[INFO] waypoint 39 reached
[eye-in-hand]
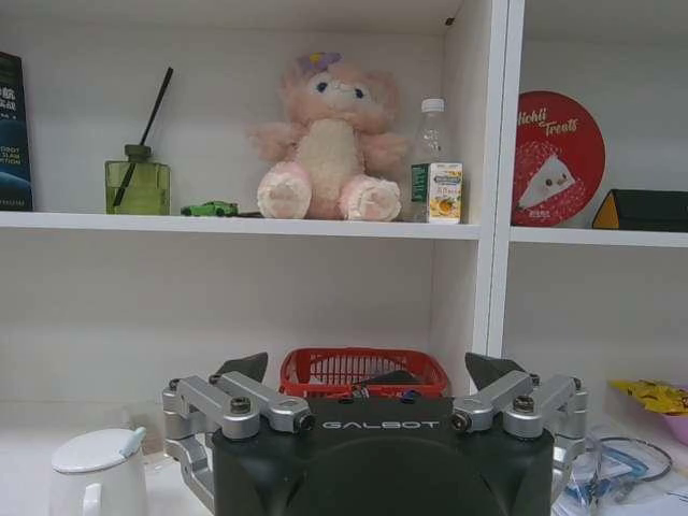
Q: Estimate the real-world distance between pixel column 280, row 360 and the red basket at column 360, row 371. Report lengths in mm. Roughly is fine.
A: Close to 147 millimeters.
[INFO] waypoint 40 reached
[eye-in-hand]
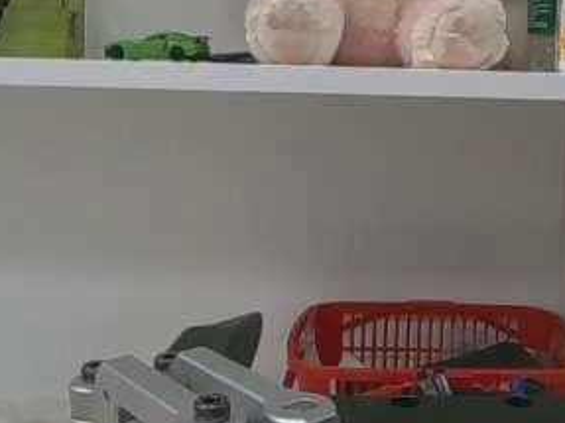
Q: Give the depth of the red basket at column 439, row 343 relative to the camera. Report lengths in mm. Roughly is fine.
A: Estimated at 762 millimeters.
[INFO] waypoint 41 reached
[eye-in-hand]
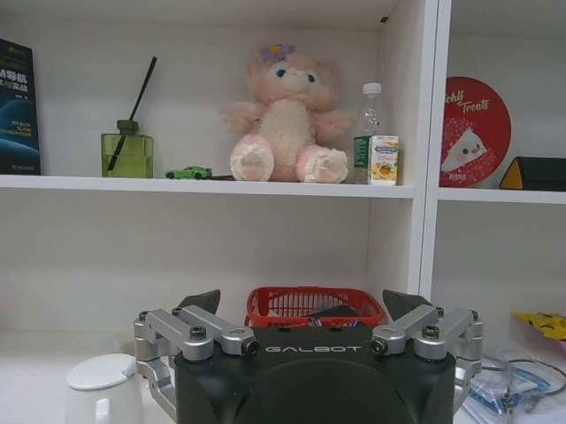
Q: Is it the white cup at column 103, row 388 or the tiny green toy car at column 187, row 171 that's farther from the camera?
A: Farther: the tiny green toy car
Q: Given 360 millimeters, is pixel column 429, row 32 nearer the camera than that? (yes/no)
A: no
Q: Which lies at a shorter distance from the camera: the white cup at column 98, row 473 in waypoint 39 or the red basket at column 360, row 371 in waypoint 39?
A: The white cup, I think.
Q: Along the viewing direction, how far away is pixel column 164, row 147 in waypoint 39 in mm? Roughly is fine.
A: About 733 millimeters.
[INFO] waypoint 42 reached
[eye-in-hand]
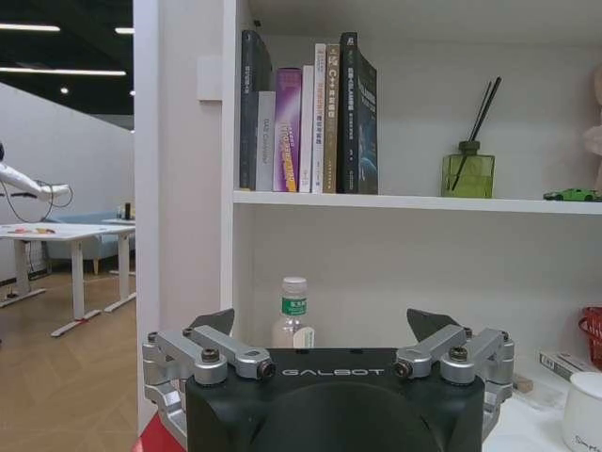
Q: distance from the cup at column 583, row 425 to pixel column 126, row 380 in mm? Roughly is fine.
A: Somewhere around 2243 millimeters.
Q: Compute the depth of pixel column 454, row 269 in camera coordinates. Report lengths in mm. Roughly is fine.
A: It's roughly 811 millimeters from the lens.
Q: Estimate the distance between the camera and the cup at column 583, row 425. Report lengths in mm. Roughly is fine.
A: Close to 495 millimeters.
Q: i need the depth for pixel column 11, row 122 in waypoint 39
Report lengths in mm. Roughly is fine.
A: Roughly 689 millimeters.
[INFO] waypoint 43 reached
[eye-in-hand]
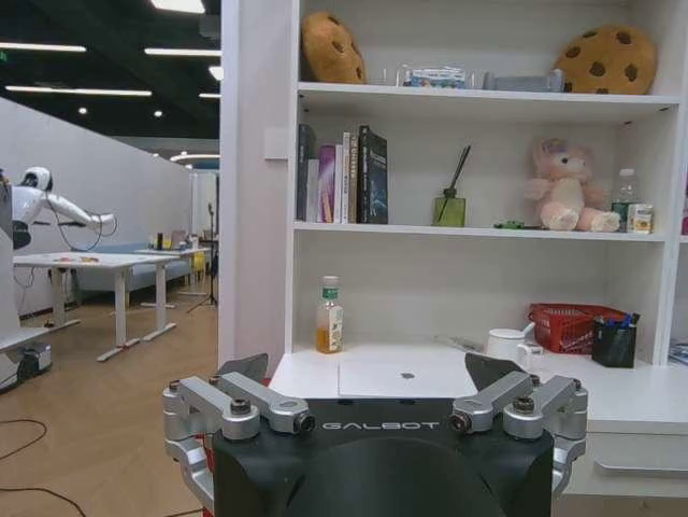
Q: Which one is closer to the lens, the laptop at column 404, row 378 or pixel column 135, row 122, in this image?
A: Closer: the laptop at column 404, row 378
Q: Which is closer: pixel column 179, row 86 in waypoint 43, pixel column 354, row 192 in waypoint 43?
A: Pixel column 354, row 192 in waypoint 43 is the nearer one.
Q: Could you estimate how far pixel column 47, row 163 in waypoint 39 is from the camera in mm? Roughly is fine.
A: Estimated at 727 millimeters.
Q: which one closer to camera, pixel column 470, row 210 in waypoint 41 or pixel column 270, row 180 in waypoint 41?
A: That would be pixel column 270, row 180 in waypoint 41.
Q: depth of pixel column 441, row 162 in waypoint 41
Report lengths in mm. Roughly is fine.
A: Somewhere near 681 millimeters.
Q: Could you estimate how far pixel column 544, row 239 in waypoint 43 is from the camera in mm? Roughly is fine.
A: About 1303 millimeters.
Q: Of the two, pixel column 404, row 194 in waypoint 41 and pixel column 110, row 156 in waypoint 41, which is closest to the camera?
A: Closer: pixel column 404, row 194 in waypoint 41
